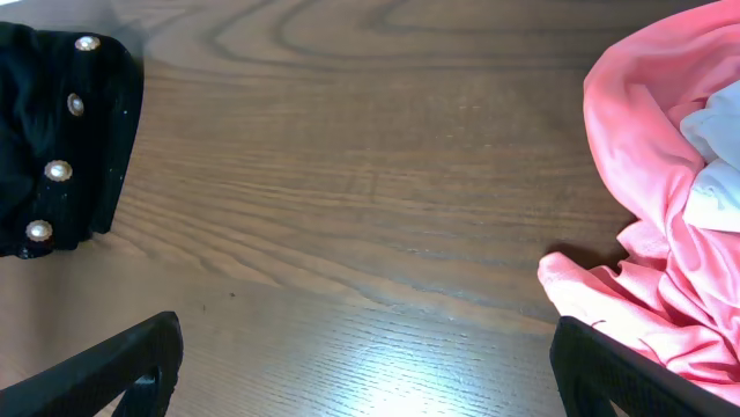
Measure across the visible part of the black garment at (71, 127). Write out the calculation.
True size: about 24.7 cm
Edges: (71, 33), (71, 249)
Size in the image = 249 - 33 = 216 px
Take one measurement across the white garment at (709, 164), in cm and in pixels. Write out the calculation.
True size: about 7.3 cm
Edges: (709, 96), (709, 228)
Size in the image = 228 - 96 = 132 px
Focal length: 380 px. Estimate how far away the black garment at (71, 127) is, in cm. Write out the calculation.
Depth = focal length * true size / size in the image = 380 * 24.7 / 216 = 43.5 cm
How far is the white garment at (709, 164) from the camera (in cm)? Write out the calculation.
Depth = focal length * true size / size in the image = 380 * 7.3 / 132 = 21.0 cm
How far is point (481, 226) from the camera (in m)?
0.277
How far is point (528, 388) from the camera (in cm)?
25.2
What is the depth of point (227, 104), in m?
0.391
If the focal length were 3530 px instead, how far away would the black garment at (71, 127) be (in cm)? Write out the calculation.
Depth = focal length * true size / size in the image = 3530 * 24.7 / 216 = 403.7 cm
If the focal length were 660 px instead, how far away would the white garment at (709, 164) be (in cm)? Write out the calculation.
Depth = focal length * true size / size in the image = 660 * 7.3 / 132 = 36.5 cm
